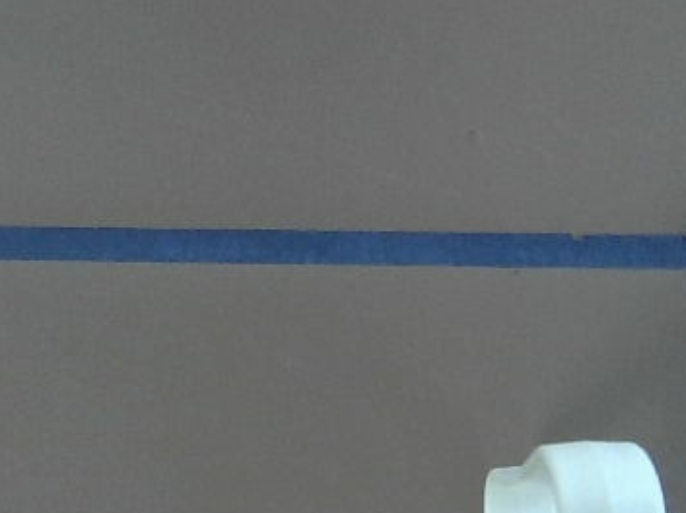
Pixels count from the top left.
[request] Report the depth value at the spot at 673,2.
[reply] It's 0.270 m away.
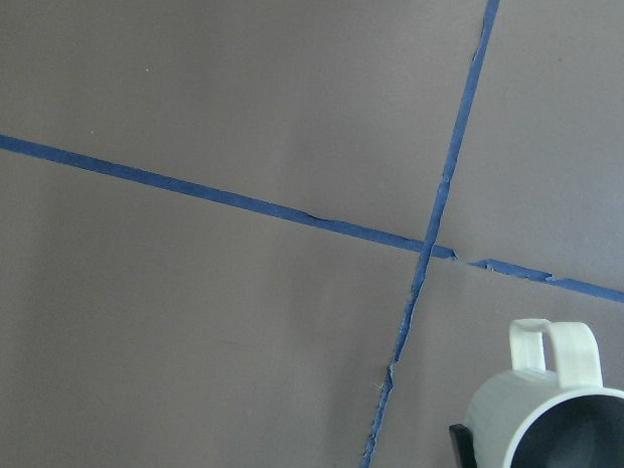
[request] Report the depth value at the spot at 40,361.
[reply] It's 0.363 m away.
